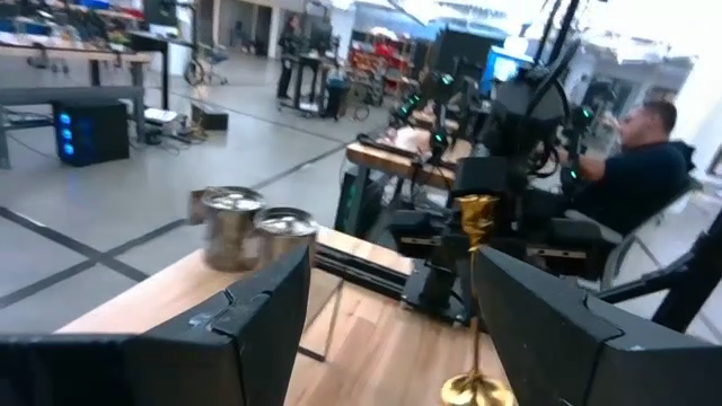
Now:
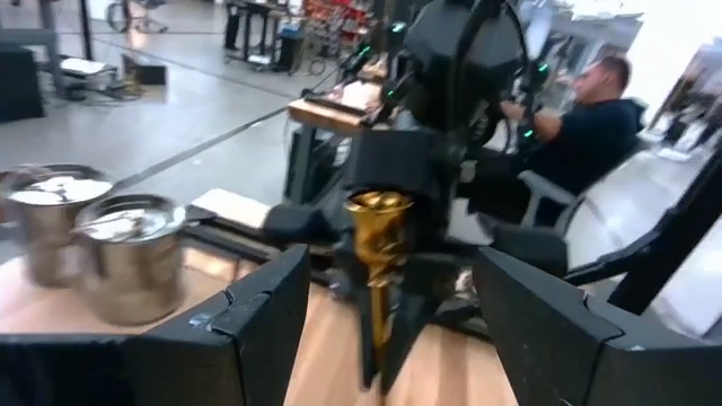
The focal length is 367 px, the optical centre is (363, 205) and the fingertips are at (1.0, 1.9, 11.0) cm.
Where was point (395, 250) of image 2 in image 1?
[487, 229]
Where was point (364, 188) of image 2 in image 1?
[463, 193]
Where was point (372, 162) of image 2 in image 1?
[469, 176]
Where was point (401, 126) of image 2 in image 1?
[480, 155]
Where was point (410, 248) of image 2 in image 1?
[494, 233]
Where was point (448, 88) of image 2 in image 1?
[517, 133]
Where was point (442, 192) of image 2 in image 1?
[514, 199]
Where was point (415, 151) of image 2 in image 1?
[499, 168]
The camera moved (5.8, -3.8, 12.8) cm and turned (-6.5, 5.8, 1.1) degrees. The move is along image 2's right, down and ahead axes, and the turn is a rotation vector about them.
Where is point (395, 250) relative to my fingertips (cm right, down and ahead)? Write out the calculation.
Same point in image 1: (487, 229)
Lens distortion: small
With the camera's turn undone = (487, 229) rotated by (6.5, -5.8, -1.1) degrees = (447, 185)
Parallax in y = 185 − 250 = -65 px
Pixels from centre = 185 − 205 = -20 px
Depth = (focal length × move down − pixels from centre × move ahead) ÷ parallax = (367 × (-3.8) − (-20) × 12.8) ÷ (-65) = (-1394.6 − (-256)) ÷ (-65) = -1138.6 ÷ (-65) = 17.5 cm
Right of the camera = (x − centre x) × depth ÷ focal length = (395 − 363) × 17.5 ÷ 367 = 1.5 cm
Down from the camera = (y − centre y) × depth ÷ focal length = (250 − 205) × 17.5 ÷ 367 = 2.1 cm
From the fingertips = (right, down, depth) − fingertips = (1.5, 2.1, 17.5) − (1.0, 1.9, 11.0) = (0.5, 0.2, 6.5) cm
If I closed now, would that point be between the fingertips? no
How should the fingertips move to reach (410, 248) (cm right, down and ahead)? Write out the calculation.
Same point in image 1: (494, 233)
Lens distortion: small
With the camera's turn undone = (494, 233) rotated by (6.5, -5.8, -1.1) degrees = (453, 189)
Parallax in y = 189 − 248 = -59 px
Pixels from centre = 189 − 205 = -16 px
Depth = (focal length × move down − pixels from centre × move ahead) ÷ parallax = (367 × (-3.8) − (-16) × 12.8) ÷ (-59) = (-1394.6 − (-204.8)) ÷ (-59) = -1189.8 ÷ (-59) = 20.2 cm
Right of the camera = (x − centre x) × depth ÷ focal length = (410 − 363) × 20.2 ÷ 367 = 2.6 cm
Down from the camera = (y − centre y) × depth ÷ focal length = (248 − 205) × 20.2 ÷ 367 = 2.4 cm
From the fingertips = (right, down, depth) − fingertips = (2.6, 2.4, 20.2) − (1.0, 1.9, 11.0) = (1.6, 0.5, 9.2) cm
If I closed now, would that point be between the fingertips? no
